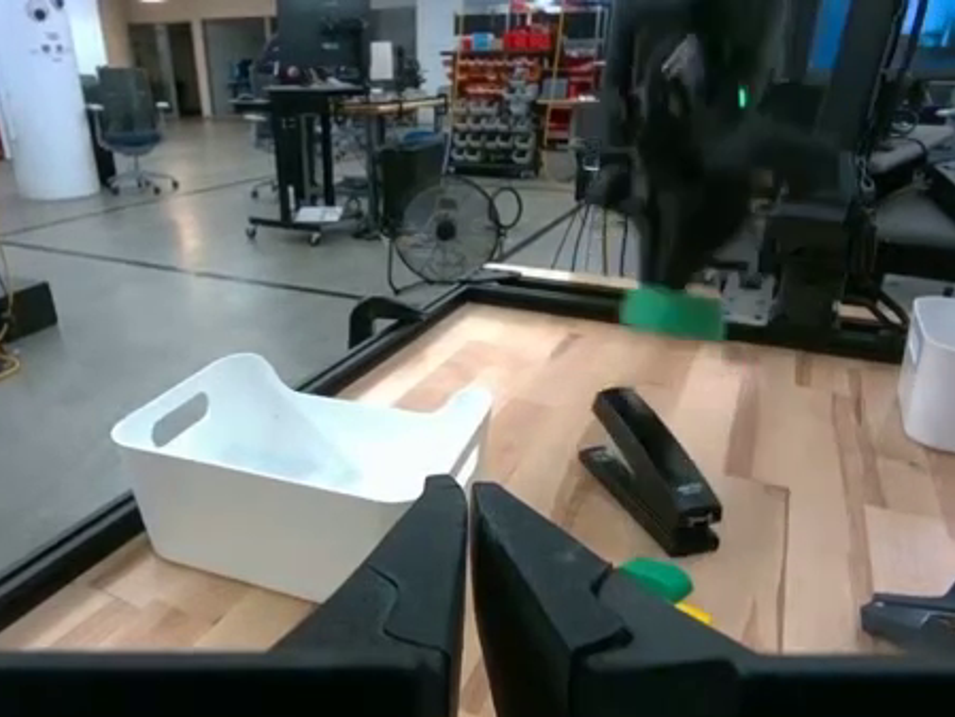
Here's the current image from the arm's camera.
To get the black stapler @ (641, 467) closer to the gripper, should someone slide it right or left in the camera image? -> Left
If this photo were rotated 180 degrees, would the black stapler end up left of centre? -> Yes
